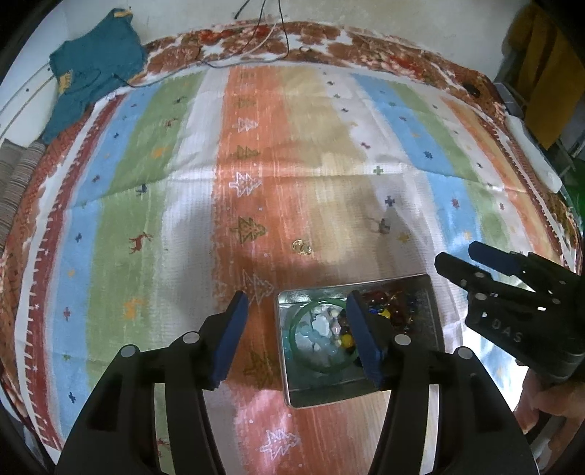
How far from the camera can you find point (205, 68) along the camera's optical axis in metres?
0.421

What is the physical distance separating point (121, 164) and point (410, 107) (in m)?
0.635

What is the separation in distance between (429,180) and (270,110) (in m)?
0.298

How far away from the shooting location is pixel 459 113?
19.92 inches

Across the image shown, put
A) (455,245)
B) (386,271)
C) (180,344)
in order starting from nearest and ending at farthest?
(180,344)
(386,271)
(455,245)

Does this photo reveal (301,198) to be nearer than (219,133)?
Yes

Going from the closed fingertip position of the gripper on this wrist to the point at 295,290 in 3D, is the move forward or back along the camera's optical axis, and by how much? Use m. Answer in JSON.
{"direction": "forward", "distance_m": 0.032}

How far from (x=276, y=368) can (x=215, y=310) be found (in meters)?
0.081

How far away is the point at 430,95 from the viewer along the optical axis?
1.672 ft

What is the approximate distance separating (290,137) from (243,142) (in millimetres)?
72

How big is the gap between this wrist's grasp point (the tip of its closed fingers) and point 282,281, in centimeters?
10.2

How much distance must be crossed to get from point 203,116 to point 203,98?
0.228 feet

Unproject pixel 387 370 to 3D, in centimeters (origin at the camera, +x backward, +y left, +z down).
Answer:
(-6.4, -3.2, 4.5)

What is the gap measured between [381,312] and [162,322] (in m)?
0.230

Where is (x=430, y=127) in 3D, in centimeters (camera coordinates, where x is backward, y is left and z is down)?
(-40.9, -31.3, -26.7)

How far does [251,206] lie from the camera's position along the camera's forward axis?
26.5 centimetres

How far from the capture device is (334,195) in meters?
0.285

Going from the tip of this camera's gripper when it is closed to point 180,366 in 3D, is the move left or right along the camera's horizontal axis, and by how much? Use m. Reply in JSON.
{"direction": "left", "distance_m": 0.039}

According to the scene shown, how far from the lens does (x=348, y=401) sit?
17.9 centimetres

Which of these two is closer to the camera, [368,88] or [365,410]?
[365,410]

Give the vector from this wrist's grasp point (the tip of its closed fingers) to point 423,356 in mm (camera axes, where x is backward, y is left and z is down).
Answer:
(67, -46, 7)

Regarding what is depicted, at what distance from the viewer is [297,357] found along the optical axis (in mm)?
194

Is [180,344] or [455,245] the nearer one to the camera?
[180,344]

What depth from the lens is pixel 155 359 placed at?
0.213ft

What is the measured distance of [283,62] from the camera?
0.464 meters

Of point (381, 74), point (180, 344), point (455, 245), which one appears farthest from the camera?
point (381, 74)

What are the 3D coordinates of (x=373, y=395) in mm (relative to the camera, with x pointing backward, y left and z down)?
(-182, -79, 158)
